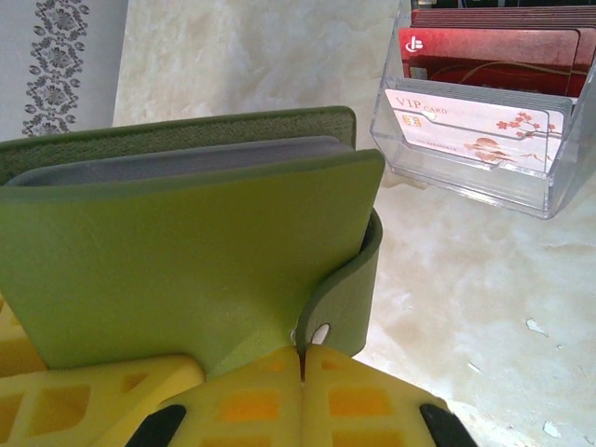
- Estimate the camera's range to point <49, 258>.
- The camera is 6.1 centimeters from point <49, 258>.
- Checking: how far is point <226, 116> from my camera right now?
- Somewhere near 7.6 centimeters.
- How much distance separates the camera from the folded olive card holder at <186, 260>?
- I'd say 6.9 centimeters.
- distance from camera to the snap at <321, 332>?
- 9.5 centimeters, roughly.
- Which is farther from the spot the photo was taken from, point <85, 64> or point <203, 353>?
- point <85, 64>
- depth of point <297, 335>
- About 8.8 centimeters.
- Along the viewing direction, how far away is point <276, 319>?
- Close to 8.9 centimeters.
